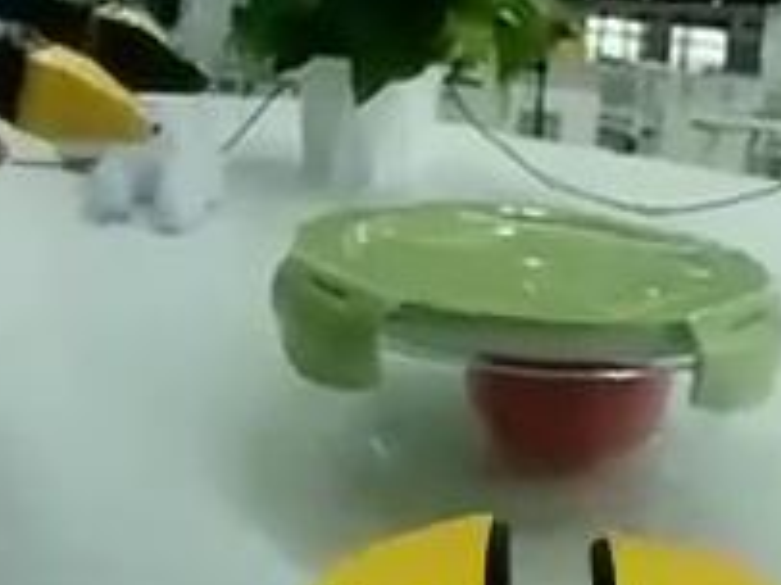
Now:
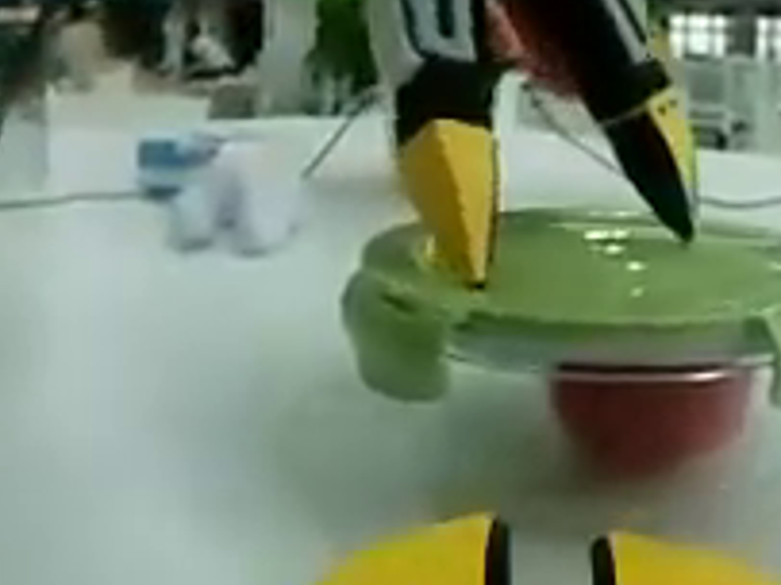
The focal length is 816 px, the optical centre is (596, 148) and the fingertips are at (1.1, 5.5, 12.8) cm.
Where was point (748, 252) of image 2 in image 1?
[669, 256]
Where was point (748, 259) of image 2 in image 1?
[669, 264]
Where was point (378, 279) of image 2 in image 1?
[311, 263]
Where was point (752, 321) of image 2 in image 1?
[675, 324]
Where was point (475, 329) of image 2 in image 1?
[404, 318]
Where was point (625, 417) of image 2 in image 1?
[544, 412]
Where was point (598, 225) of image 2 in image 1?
[513, 221]
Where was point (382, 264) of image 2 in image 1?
[314, 248]
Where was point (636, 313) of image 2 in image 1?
[563, 311]
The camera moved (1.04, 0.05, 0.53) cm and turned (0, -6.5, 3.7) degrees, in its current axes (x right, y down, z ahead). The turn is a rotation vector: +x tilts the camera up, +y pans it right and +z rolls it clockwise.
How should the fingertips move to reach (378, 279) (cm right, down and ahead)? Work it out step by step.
In image 1: (311, 263)
Lens distortion: too large to triangulate
Estimated depth: about 23.9 cm
Right of the camera: about -6.6 cm
Down from the camera: about 4.0 cm
From the fingertips = (right, down, depth) - fingertips = (-6.6, 4.0, 23.9) - (1.1, 5.5, 12.8) = (-7.7, -1.5, 11.1) cm
Between the fingers? no
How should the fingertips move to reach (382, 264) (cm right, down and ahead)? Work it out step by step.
In image 1: (314, 248)
Lens distortion: too large to triangulate
Estimated depth: about 25.0 cm
Right of the camera: about -6.8 cm
Down from the camera: about 3.7 cm
From the fingertips = (right, down, depth) - fingertips = (-6.8, 3.7, 25.0) - (1.1, 5.5, 12.8) = (-7.9, -1.8, 12.2) cm
Between the fingers? no
